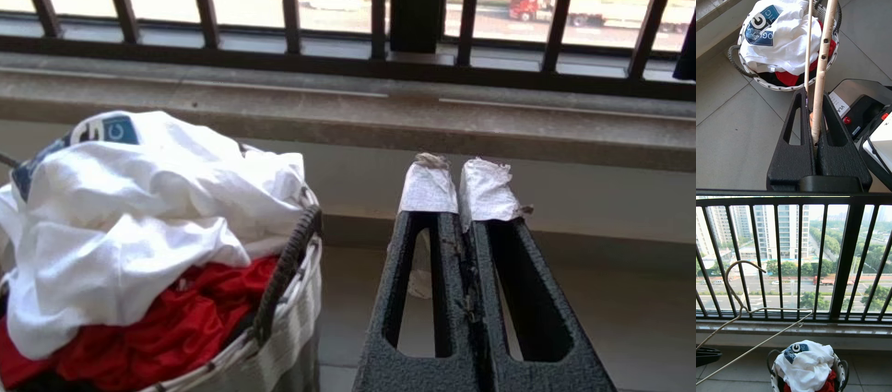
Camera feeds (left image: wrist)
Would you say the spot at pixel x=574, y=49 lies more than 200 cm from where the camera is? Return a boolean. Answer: false
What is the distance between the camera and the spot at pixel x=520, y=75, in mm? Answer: Maybe 895 mm.
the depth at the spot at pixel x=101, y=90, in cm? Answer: It's about 99.2 cm away.
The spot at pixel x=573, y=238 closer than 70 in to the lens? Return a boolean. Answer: true
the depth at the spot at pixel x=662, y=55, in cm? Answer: 87.9 cm or so.
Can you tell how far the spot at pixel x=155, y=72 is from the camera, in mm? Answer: It's 1013 mm away.
